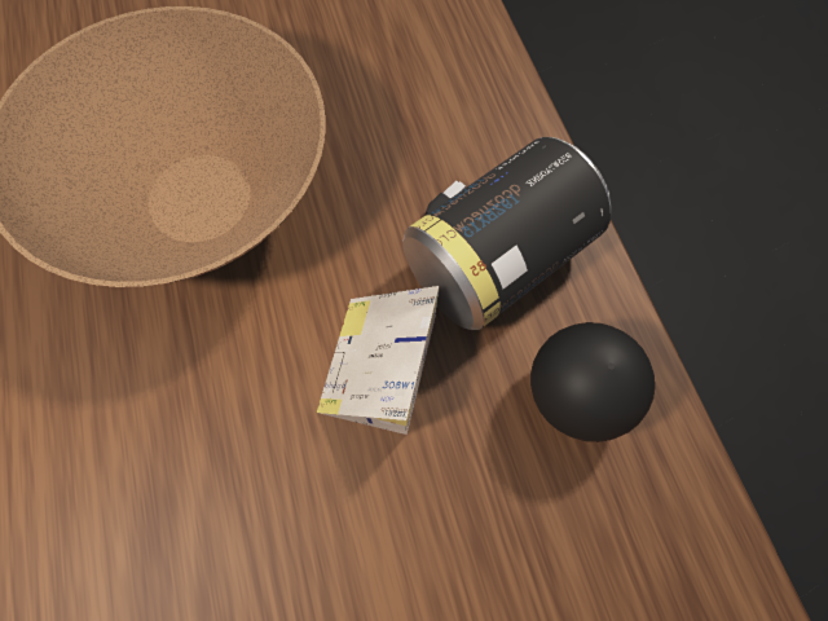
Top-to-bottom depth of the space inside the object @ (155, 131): 7.0 centimetres
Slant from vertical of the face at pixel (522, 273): 32°
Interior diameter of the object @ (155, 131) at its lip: 19.2 centimetres
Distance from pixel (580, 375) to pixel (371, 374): 11.5 centimetres
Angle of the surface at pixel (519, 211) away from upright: 81°
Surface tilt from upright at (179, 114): 45°
